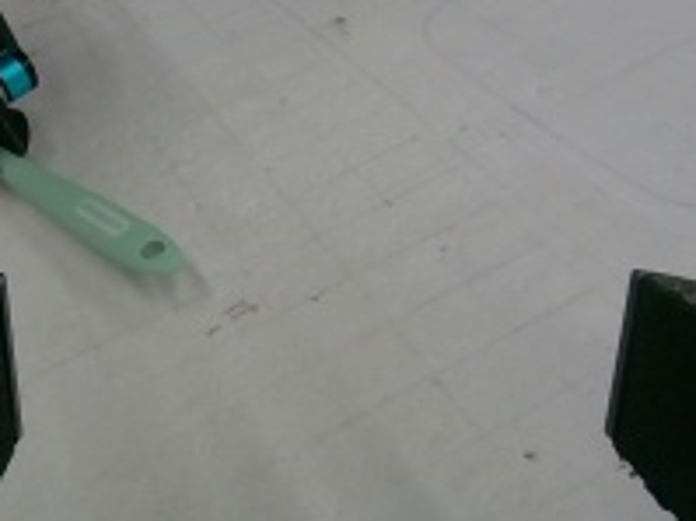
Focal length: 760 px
Need depth of the utensil @ column 96, row 218 from the camera. Answer: 231 millimeters.
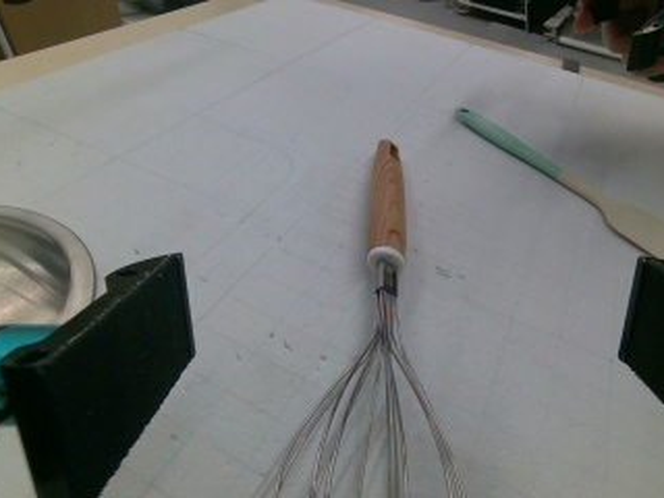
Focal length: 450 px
Need depth of the spot at column 113, row 349 from the camera. Answer: 71 millimeters.
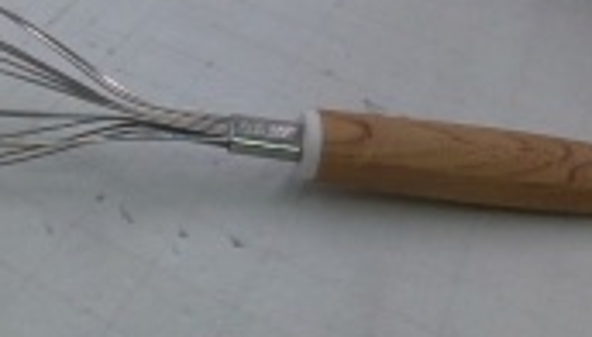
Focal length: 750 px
Need depth of the spot at column 480, row 204 from the camera. Answer: 231 millimeters.
